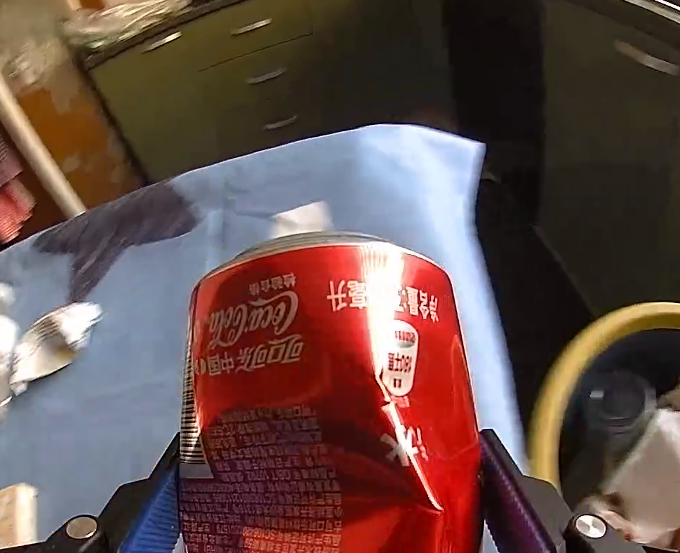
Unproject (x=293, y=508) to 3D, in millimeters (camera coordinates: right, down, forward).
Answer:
(-9, 44, 74)

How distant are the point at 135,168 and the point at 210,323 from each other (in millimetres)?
1898

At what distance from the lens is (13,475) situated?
223 millimetres

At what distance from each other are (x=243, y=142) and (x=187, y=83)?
0.36m

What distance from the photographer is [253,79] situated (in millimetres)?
1570

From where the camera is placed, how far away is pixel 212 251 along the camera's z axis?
1.049 feet

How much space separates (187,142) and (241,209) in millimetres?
1575

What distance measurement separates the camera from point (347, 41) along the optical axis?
1514mm

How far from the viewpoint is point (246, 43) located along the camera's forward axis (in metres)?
1.46

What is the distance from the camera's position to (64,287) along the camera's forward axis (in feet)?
1.16

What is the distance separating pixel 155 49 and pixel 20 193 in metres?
0.74

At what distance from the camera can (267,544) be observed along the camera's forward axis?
73 mm

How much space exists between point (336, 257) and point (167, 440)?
0.19 meters

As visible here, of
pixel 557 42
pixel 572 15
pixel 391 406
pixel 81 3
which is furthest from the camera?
pixel 81 3

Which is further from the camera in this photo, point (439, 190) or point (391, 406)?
point (439, 190)

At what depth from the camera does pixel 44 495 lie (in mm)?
207

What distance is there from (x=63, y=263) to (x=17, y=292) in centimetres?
7.8

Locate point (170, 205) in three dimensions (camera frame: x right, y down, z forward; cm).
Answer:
(-14.9, -6.6, 36.2)

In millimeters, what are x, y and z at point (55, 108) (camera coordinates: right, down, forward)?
(-956, -612, 1170)

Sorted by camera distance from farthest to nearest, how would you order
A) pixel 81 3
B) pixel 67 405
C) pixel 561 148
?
pixel 81 3
pixel 561 148
pixel 67 405

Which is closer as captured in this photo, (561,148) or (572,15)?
(572,15)

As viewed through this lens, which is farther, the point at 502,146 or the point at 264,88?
the point at 264,88

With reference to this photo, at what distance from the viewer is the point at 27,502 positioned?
0.20 meters
